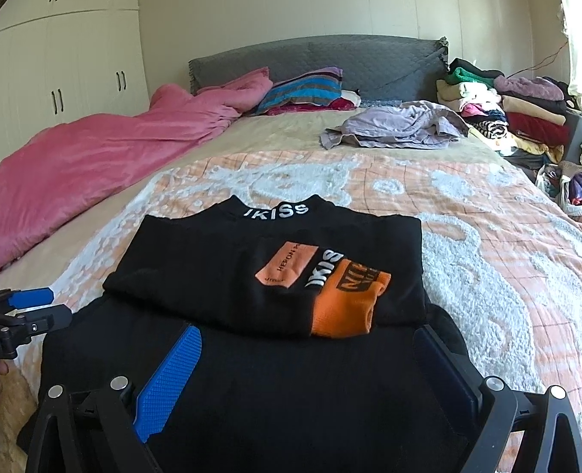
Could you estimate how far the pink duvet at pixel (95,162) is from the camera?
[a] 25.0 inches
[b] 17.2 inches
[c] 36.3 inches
[a] 25.0 inches
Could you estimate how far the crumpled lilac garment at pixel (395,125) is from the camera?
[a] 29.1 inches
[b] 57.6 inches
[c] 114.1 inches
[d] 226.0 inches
[a] 29.1 inches
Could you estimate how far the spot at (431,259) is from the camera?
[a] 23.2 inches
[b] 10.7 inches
[b] 10.7 inches
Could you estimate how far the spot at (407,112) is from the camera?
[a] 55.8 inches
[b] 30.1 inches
[b] 30.1 inches
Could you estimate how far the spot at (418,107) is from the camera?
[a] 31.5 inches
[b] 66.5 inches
[a] 31.5 inches
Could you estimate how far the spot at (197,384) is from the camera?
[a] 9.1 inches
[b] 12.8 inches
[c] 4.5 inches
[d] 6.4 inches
[d] 6.4 inches
